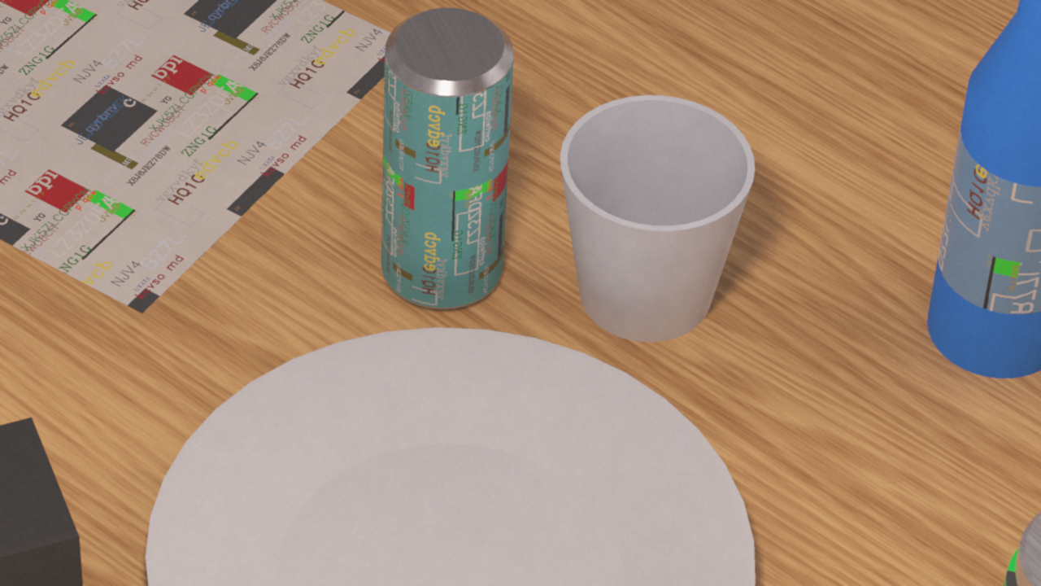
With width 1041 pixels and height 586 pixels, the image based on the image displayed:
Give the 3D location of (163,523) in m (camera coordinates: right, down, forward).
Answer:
(-0.143, 0.093, 1.463)

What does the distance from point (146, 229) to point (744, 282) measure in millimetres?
264

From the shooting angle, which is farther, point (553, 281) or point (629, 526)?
point (553, 281)

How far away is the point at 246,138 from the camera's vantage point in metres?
1.646

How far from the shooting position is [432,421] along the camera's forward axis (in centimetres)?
152.3

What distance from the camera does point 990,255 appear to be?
1513 mm

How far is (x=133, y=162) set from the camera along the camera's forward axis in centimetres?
163.3

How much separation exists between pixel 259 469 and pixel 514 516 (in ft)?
0.348

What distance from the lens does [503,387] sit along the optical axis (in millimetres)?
1530

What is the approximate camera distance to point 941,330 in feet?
5.132

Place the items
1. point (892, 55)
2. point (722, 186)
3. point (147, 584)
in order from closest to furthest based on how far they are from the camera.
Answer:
point (147, 584) → point (722, 186) → point (892, 55)

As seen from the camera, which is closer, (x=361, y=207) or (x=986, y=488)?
(x=986, y=488)

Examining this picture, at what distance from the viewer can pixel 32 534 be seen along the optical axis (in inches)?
55.73

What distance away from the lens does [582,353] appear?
1.536 m

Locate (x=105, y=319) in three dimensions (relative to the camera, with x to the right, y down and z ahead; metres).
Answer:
(-0.178, 0.011, 1.566)

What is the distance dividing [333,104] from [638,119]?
0.170 meters

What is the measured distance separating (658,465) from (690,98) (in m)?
0.238
